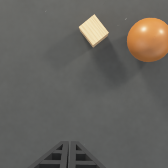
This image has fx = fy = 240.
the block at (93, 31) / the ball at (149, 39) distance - 85 millimetres
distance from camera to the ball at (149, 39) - 335 millimetres
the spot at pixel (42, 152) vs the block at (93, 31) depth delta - 55 millimetres
